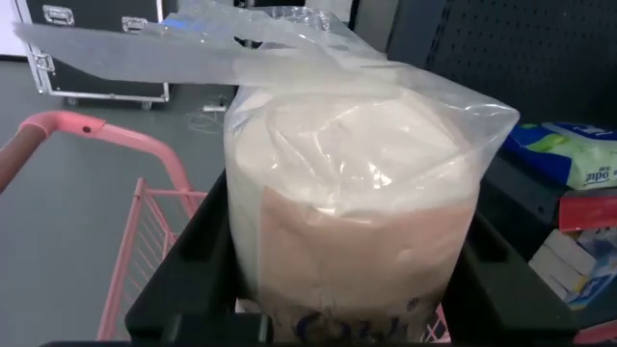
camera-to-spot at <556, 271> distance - 0.717 m
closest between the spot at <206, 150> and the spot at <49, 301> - the spot at <49, 301>
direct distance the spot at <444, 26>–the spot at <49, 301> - 1.485 m
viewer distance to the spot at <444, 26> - 0.537 m
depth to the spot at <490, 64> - 0.606 m
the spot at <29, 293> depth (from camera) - 1.151 m
